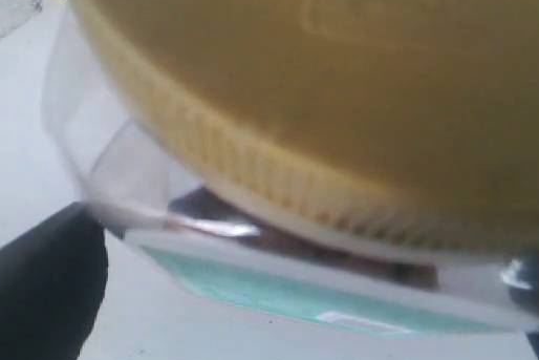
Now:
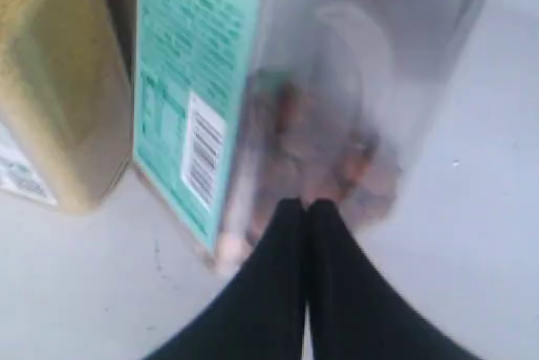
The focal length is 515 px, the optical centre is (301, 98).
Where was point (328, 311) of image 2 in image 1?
on the gripper
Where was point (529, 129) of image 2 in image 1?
out of view
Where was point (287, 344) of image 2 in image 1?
on the gripper
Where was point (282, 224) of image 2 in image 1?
on the gripper
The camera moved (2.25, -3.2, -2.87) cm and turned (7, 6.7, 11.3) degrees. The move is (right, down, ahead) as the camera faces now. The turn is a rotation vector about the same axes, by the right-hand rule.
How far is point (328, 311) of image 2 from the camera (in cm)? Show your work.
Match in image 1: it moves with the camera, so can't triangulate
Estimated depth ≈ 7.4 cm
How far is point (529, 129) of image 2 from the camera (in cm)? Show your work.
Match in image 1: out of view, so can't triangulate
Estimated depth ≈ 29.0 cm
